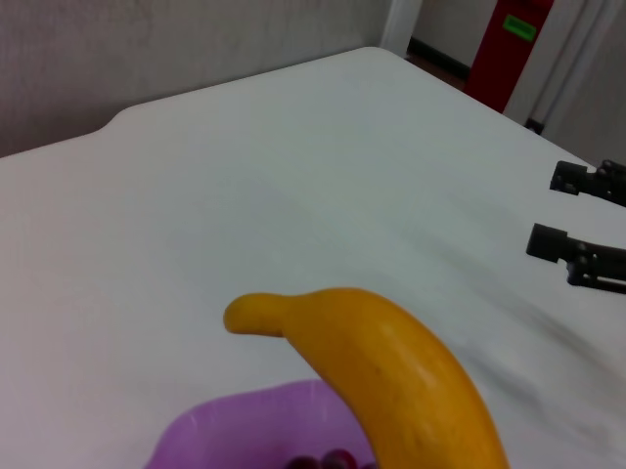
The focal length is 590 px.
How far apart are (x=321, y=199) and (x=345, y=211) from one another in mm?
25

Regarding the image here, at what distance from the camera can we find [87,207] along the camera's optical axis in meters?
0.47

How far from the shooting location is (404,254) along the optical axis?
1.611 ft

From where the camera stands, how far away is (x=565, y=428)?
1.277 ft

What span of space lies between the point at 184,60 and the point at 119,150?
139 mm

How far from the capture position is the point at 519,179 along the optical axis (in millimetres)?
614

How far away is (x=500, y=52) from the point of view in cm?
137.8

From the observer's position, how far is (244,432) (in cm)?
33.7

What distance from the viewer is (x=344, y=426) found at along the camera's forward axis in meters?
0.35

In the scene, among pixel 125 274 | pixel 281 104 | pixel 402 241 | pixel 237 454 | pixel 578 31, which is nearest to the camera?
pixel 237 454

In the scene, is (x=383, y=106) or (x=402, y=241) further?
(x=383, y=106)

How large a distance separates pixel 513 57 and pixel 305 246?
107.8 cm

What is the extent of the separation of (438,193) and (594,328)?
0.18m

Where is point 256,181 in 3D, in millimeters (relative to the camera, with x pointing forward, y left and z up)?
(531, 44, 50)

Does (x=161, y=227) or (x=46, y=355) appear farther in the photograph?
(x=161, y=227)

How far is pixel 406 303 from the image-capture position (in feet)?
1.48

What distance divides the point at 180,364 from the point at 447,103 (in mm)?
487

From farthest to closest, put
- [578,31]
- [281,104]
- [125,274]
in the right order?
[578,31]
[281,104]
[125,274]

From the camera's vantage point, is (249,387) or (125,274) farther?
(125,274)

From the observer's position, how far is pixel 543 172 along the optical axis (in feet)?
2.08

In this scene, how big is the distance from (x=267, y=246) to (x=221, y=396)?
14.1 centimetres

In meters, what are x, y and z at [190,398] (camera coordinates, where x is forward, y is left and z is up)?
(0.356, 0.069, -0.096)

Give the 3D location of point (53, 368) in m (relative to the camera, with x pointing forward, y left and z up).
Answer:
(0.356, 0.150, -0.078)
